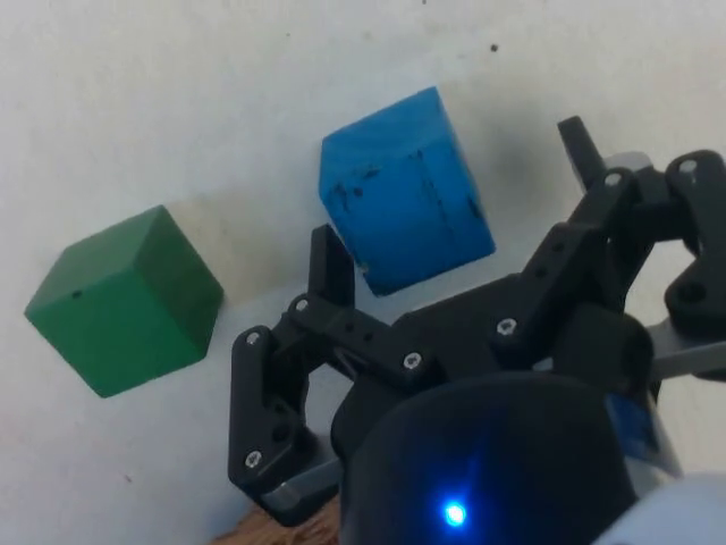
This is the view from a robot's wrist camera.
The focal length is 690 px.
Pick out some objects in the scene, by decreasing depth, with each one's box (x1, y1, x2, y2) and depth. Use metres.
- green cube: [25, 207, 222, 397]; 0.259 m
- blue cube: [319, 87, 495, 295]; 0.235 m

